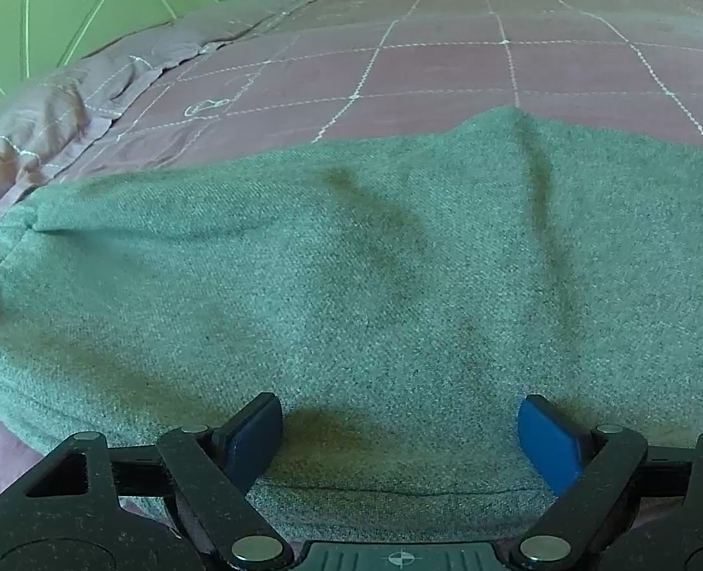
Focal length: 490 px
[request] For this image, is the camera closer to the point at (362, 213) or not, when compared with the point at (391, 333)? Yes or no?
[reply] No
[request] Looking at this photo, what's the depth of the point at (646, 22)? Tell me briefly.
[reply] The depth at the point at (646, 22) is 0.559 m.
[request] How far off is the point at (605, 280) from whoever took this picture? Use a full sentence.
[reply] The point at (605, 280) appears at a camera distance of 0.179 m.
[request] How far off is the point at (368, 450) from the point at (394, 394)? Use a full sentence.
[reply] Measured in 3D, the distance from the point at (394, 394) to the point at (368, 450) is 0.022 m.
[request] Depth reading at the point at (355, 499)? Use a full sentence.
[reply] From the lens, the point at (355, 499) is about 0.134 m away.
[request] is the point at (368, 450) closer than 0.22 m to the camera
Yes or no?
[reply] Yes
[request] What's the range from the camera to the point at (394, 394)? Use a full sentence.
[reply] The distance from the camera to the point at (394, 394) is 0.158 m.
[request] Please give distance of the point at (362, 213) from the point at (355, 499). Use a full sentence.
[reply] From the point at (362, 213) to the point at (355, 499) it is 0.140 m.
